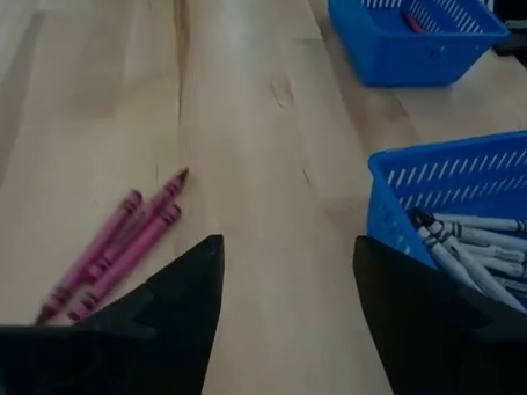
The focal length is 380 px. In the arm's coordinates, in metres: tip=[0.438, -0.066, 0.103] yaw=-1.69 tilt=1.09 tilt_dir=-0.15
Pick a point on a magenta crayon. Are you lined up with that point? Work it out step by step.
Magenta crayon: pixel (167, 217)
Where the gripper would land, going straight down: (268, 365)
Gap right in the picture ≈ -0.060 m
Gap up in the picture ≈ 0.079 m
Picture right, in the arm's axes = (cos(yaw), sin(yaw)) = (cos(-1.69), sin(-1.69)) = (-0.119, -0.993)
Picture up, in the arm's axes = (-sin(yaw), cos(yaw)) = (0.993, -0.119)
Move = gap right · picture right + gap up · picture up = -0.060 · (-0.119, -0.993) + 0.079 · (0.993, -0.119) = (0.086, 0.050) m
Target = tip + move = (0.438, -0.066) + (0.086, 0.050) = (0.524, -0.016) m
Distance to move = √(0.086² + 0.050²) = 0.099 m
Lined up (within 0.02 m)? 0.099 ≥ 0.02, so no
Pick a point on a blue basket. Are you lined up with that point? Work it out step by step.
Blue basket: pixel (401, 57)
Where the gripper would land, going straight down: (268, 365)
Gap right in the picture ≈ 0.107 m
Gap up in the picture ≈ 0.217 m
Picture right, in the arm's axes = (cos(yaw), sin(yaw)) = (cos(-1.69), sin(-1.69)) = (-0.119, -0.993)
Picture up, in the arm's axes = (-sin(yaw), cos(yaw)) = (0.993, -0.119)
Move = gap right · picture right + gap up · picture up = 0.107 · (-0.119, -0.993) + 0.217 · (0.993, -0.119) = (0.203, -0.132) m
Target = tip + move = (0.438, -0.066) + (0.203, -0.132) = (0.641, -0.198) m
Distance to move = √(0.203² + (-0.132)²) = 0.242 m
Lined up (within 0.02 m)? 0.242 ≥ 0.02, so no
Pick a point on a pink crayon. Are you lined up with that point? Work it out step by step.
Pink crayon: pixel (171, 188)
Where the gripper would land, going straight down: (268, 365)
Gap right in the picture ≈ -0.060 m
Gap up in the picture ≈ 0.101 m
Picture right, in the arm's axes = (cos(yaw), sin(yaw)) = (cos(-1.69), sin(-1.69)) = (-0.119, -0.993)
Picture up, in the arm's axes = (-sin(yaw), cos(yaw)) = (0.993, -0.119)
Move = gap right · picture right + gap up · picture up = -0.060 · (-0.119, -0.993) + 0.101 · (0.993, -0.119) = (0.107, 0.048) m
Target = tip + move = (0.438, -0.066) + (0.107, 0.048) = (0.545, -0.018) m
Distance to move = √(0.107² + 0.048²) = 0.117 m
Lined up (within 0.02 m)? 0.117 ≥ 0.02, so no
